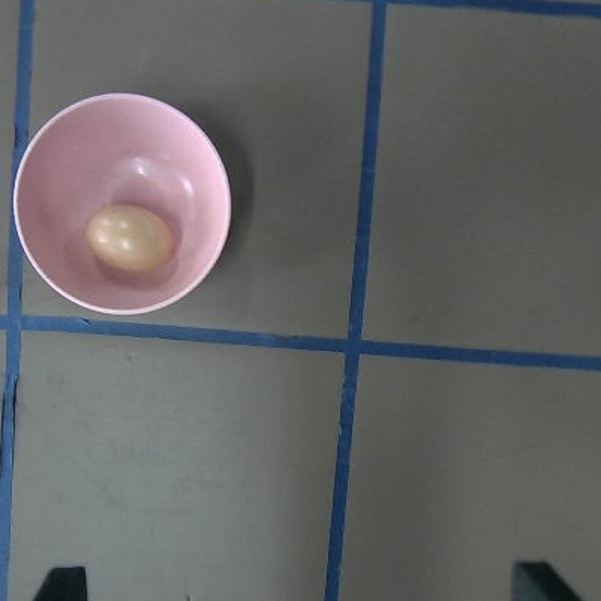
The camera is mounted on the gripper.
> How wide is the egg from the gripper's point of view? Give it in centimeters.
6 centimeters
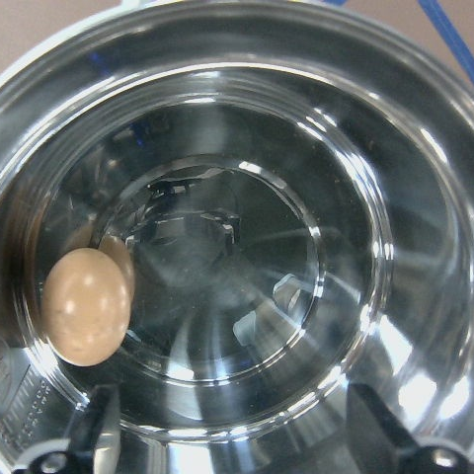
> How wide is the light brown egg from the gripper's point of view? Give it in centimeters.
5 centimeters
